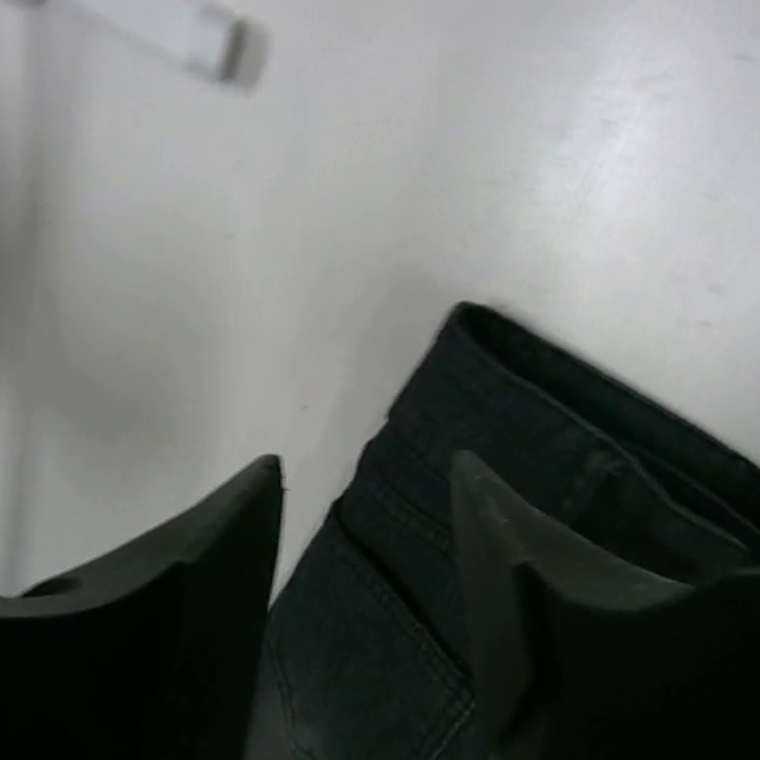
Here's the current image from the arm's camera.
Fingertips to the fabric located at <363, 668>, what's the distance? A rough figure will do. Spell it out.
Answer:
eighteen centimetres
